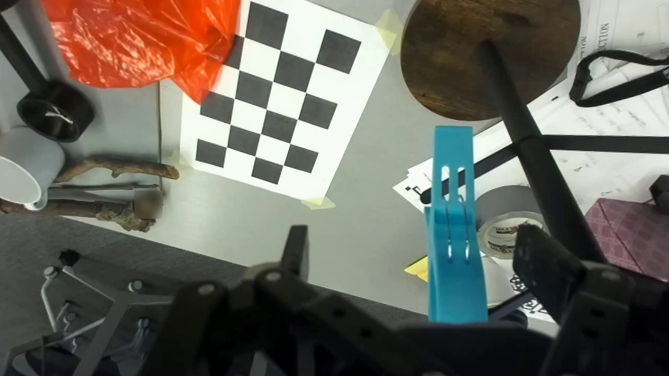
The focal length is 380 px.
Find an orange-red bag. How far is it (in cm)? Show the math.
Pixel: (133, 42)
Endpoints: (61, 51), (229, 51)
Span in pixels = 229 - 61 = 168 px
Actual span ~ 18.9 cm
Depth = focal length * actual span / span in pixels = 380 * 18.9 / 168 = 42.7 cm
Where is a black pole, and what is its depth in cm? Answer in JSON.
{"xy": [563, 215], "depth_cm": 20.9}
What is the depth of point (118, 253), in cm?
215.0
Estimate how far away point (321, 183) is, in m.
0.556
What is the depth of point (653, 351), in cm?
11.3
